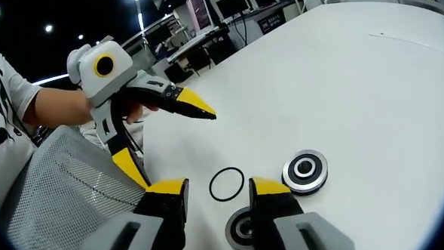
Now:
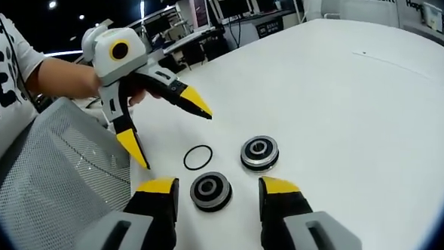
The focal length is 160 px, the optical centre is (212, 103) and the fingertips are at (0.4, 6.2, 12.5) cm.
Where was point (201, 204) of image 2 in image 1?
[240, 247]
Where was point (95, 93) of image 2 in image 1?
[90, 116]
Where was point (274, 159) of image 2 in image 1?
[324, 181]
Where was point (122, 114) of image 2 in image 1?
[116, 133]
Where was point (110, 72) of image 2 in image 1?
[99, 91]
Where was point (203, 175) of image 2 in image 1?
[240, 212]
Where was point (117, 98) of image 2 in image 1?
[110, 117]
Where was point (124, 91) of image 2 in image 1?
[117, 109]
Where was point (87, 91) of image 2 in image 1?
[83, 115]
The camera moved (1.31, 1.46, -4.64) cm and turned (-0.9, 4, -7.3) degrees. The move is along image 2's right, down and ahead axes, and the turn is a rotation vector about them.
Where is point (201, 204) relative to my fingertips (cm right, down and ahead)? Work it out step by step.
Match in image 1: (240, 247)
Lens distortion: too large to triangulate
Depth by eye ~ 13.2 cm
Right of the camera ~ -1.1 cm
Down from the camera ~ 9.7 cm
Offset = (right, down, depth) - fingertips = (-1.1, 9.7, 13.2) - (0.4, 6.2, 12.5) = (-1.5, 3.5, 0.7) cm
Would the fingertips close on that exact spot? no
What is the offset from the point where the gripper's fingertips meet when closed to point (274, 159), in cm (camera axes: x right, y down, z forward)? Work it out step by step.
Match in image 1: (324, 181)
Lens distortion: too large to triangulate
Depth by eye ~ 15.3 cm
Right of the camera ~ 6.6 cm
Down from the camera ~ 5.9 cm
Offset = (right, down, depth) - fingertips = (6.6, 5.9, 15.3) - (0.4, 6.2, 12.5) = (6.2, -0.3, 2.8) cm
Would the fingertips close on that exact spot? no
